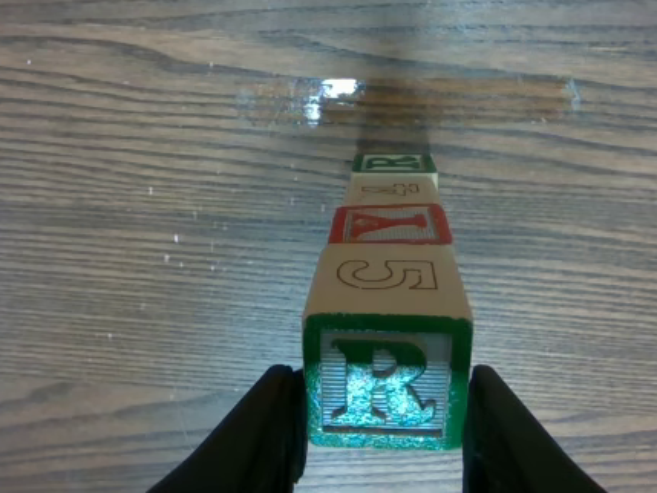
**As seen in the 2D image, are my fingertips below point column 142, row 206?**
yes

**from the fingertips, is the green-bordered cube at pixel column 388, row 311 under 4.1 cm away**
yes

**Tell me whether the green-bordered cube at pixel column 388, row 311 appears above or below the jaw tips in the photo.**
above

